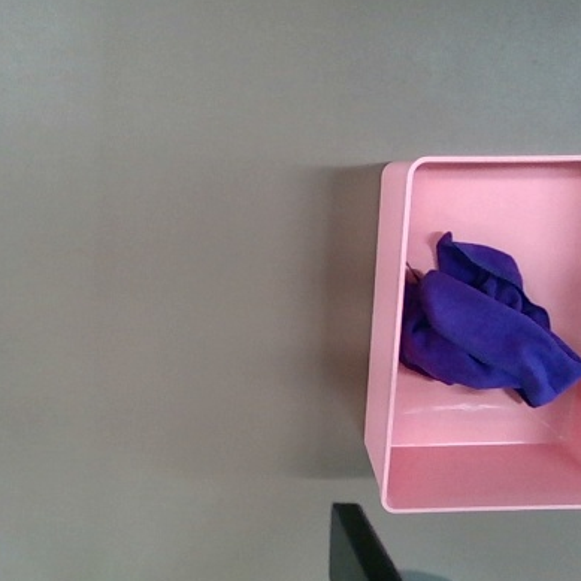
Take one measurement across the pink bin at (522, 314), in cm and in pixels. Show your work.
Actual span ≈ 32.8 cm
Edges: (522, 157), (522, 508)
Apparent span = 508 - 157 = 351 px
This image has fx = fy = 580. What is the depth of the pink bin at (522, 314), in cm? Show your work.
Depth = focal length × actual span / apparent span = 580 × 32.8 / 351 = 54.2 cm
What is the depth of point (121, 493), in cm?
64.1
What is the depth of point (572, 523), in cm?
65.4
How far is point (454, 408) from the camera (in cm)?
61.2
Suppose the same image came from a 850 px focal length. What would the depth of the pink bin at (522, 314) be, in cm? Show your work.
Depth = focal length × actual span / apparent span = 850 × 32.8 / 351 = 79.4 cm
